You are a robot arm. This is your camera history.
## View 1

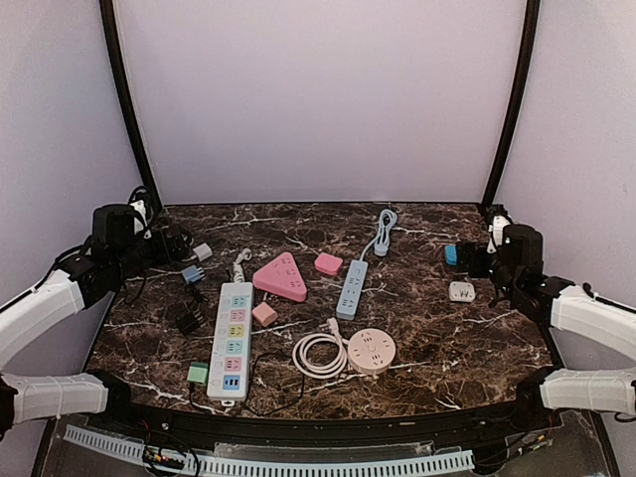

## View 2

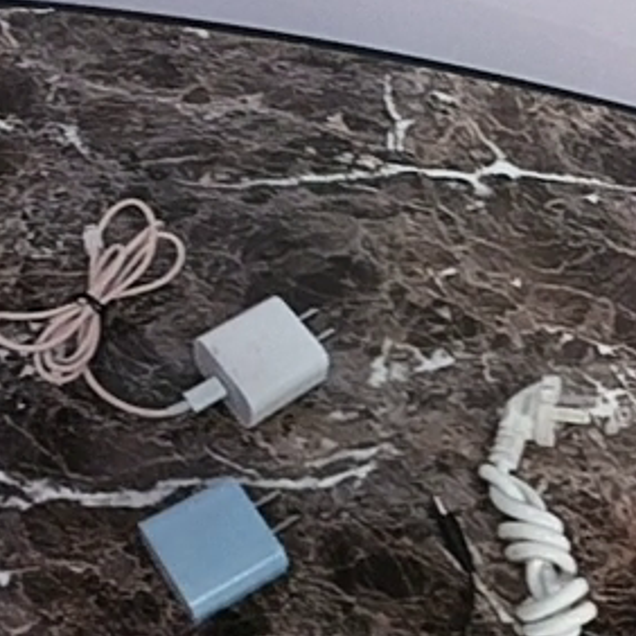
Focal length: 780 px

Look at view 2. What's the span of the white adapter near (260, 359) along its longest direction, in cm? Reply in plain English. Around 6.3 centimeters, longest side.
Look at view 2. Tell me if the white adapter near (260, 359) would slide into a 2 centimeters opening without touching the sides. No.
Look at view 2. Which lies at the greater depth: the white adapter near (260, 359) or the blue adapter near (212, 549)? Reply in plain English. Looks like the white adapter.
